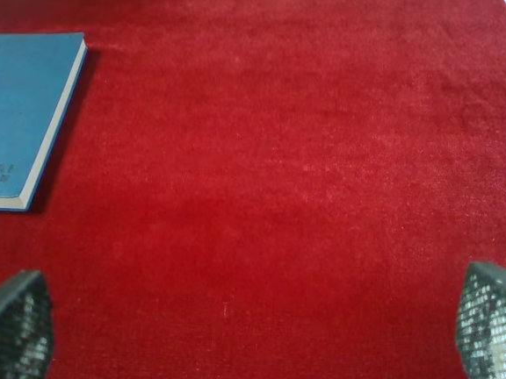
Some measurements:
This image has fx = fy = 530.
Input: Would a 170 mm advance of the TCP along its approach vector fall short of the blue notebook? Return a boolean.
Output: true
